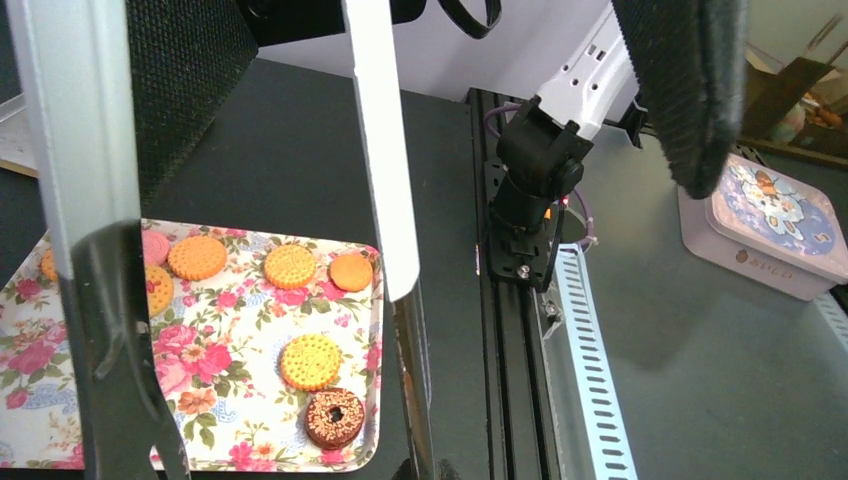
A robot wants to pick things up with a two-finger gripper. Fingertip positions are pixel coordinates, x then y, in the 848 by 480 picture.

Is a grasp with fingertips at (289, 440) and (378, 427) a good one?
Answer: No

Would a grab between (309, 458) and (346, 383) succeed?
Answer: Yes

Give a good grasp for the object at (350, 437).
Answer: [[317, 469], [349, 379]]

